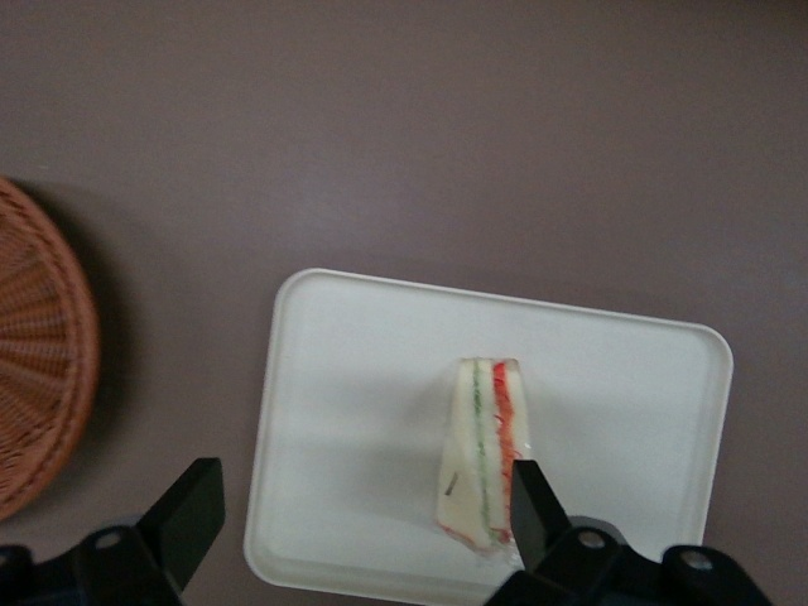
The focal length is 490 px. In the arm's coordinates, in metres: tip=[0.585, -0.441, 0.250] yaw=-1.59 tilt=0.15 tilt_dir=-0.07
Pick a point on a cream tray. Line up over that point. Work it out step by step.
Cream tray: pixel (366, 379)
Going straight down, the gripper lands at: (389, 369)
Gap right in the picture ≈ -0.019 m
Gap up in the picture ≈ -0.008 m
Picture right, in the arm's axes = (cos(yaw), sin(yaw)) = (cos(-1.59), sin(-1.59)) = (-0.019, -1.000)
Picture up, in the arm's axes = (-sin(yaw), cos(yaw)) = (1.000, -0.019)
Move = gap right × picture right + gap up × picture up = -0.019 × (-0.019, -1.000) + (-0.008) × (1.000, -0.019) = (-0.008, 0.019) m
Goal = tip + move = (0.585, -0.441) + (-0.008, 0.019) = (0.577, -0.422) m
Distance to move = √((-0.008)² + 0.019²) = 0.021 m
Lined up before moving (within 0.02 m)? 0.021 ≥ 0.02, so no
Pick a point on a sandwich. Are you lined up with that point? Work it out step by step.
Sandwich: pixel (482, 455)
Going straight down, the gripper lands at: (389, 369)
Gap right in the picture ≈ 0.075 m
Gap up in the picture ≈ -0.072 m
Picture right, in the arm's axes = (cos(yaw), sin(yaw)) = (cos(-1.59), sin(-1.59)) = (-0.019, -1.000)
Picture up, in the arm's axes = (-sin(yaw), cos(yaw)) = (1.000, -0.019)
Move = gap right × picture right + gap up × picture up = 0.075 × (-0.019, -1.000) + (-0.072) × (1.000, -0.019) = (-0.073, -0.074) m
Goal = tip + move = (0.585, -0.441) + (-0.073, -0.074) = (0.512, -0.515) m
Distance to move = √((-0.073)² + (-0.074)²) = 0.104 m
Lined up (within 0.02 m)? 0.104 ≥ 0.02, so no
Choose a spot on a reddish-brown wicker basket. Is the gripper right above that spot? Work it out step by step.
Reddish-brown wicker basket: pixel (38, 366)
Going straight down, the gripper lands at: (389, 369)
Gap right in the picture ≈ -0.281 m
Gap up in the picture ≈ 0.008 m
Picture right, in the arm's axes = (cos(yaw), sin(yaw)) = (cos(-1.59), sin(-1.59)) = (-0.019, -1.000)
Picture up, in the arm's axes = (-sin(yaw), cos(yaw)) = (1.000, -0.019)
Move = gap right × picture right + gap up × picture up = -0.281 × (-0.019, -1.000) + 0.008 × (1.000, -0.019) = (0.013, 0.281) m
Goal = tip + move = (0.585, -0.441) + (0.013, 0.281) = (0.598, -0.160) m
Distance to move = √(0.013² + 0.281²) = 0.281 m
Lined up (within 0.02 m)? 0.281 ≥ 0.02, so no
